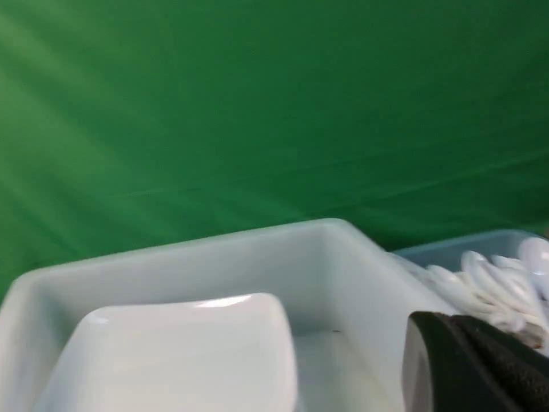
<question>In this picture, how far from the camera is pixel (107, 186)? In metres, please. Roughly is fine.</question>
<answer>About 0.60 m.</answer>
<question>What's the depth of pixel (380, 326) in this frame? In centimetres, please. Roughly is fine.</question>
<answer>Close to 55 cm.</answer>
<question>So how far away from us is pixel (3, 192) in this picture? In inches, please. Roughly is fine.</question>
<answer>The camera is 22 in from pixel (3, 192).</answer>
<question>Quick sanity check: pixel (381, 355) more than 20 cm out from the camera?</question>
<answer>Yes.</answer>
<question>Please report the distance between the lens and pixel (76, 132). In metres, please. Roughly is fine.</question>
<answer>Estimated at 0.57 m.</answer>
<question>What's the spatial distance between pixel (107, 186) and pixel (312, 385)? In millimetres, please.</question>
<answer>That's roughly 327 mm.</answer>
